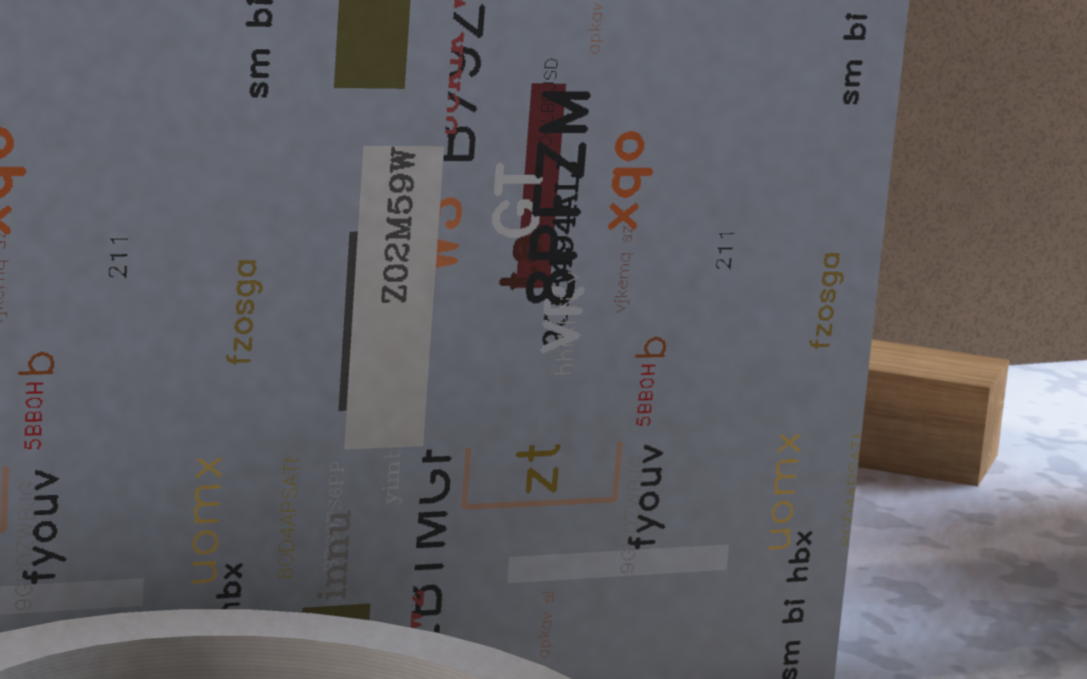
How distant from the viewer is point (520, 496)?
383 millimetres

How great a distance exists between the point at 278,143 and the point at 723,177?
0.213 ft

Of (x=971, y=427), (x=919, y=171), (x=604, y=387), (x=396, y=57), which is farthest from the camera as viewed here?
(x=919, y=171)

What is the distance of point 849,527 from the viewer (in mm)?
405

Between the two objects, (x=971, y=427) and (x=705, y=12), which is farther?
(x=971, y=427)

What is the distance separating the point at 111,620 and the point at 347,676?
31 millimetres

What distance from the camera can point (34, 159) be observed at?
1.131 ft

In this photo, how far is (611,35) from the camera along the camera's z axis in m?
0.371

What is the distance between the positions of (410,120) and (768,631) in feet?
0.320

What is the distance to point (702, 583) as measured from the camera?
398 mm

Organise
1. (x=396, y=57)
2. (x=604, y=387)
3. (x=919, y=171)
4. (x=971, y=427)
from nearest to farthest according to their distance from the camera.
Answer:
(x=396, y=57) < (x=604, y=387) < (x=971, y=427) < (x=919, y=171)

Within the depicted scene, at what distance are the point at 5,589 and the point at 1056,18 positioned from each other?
12.51 inches

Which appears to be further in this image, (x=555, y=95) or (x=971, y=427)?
(x=971, y=427)

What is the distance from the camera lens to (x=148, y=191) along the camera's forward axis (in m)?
0.351

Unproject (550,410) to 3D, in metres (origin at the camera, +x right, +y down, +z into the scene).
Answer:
(0.001, 0.010, 0.382)

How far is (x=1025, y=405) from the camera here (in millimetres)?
583

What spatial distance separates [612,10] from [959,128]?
23.7 cm

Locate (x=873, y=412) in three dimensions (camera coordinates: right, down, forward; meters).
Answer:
(0.063, 0.014, 0.524)

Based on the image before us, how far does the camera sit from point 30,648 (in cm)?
33.6

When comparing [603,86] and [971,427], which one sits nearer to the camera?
[603,86]

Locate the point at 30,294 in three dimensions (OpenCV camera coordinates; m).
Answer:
(-0.065, -0.006, 0.349)

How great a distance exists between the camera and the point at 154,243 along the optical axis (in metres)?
0.353

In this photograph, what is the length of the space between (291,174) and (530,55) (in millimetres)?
36
